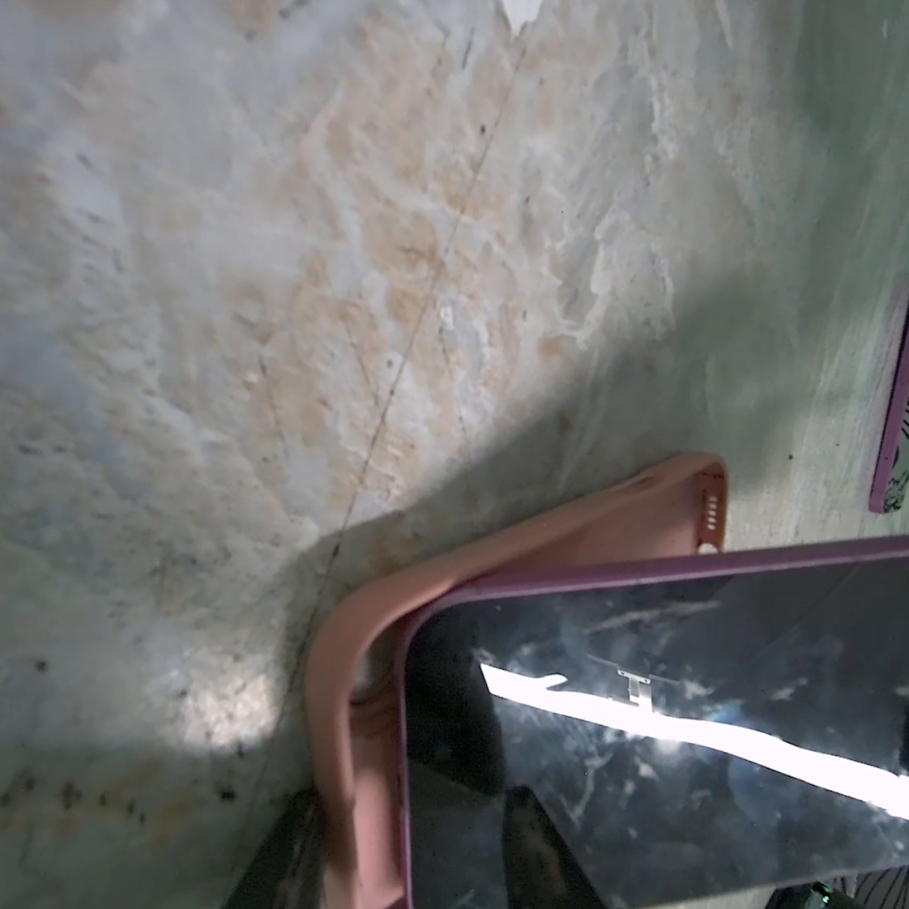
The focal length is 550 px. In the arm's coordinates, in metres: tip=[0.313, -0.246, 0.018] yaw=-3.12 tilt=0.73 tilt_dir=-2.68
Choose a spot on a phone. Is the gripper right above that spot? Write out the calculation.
Phone: at (690, 697)
Spot straight below the gripper: (406, 816)
Gap right in the image: about 0.047 m
Gap up in the image: about 0.015 m
Image right, in the arm's axes = (cos(yaw), sin(yaw)) = (cos(-3.12), sin(-3.12)) = (-1.000, -0.022)
Image up, in the arm's axes = (-sin(yaw), cos(yaw)) = (0.022, -1.000)
Move = gap right * image right + gap up * image up = 0.047 * (-1.000, -0.022) + 0.015 * (0.022, -1.000) = (-0.047, -0.016) m
Target = tip + move = (0.313, -0.246) + (-0.047, -0.016) = (0.266, -0.262) m
Length of the move = sqrt((-0.047)^2 + (-0.016)^2) = 0.050 m
Lined up (within 0.02 m)? 0.050 >= 0.02, so no
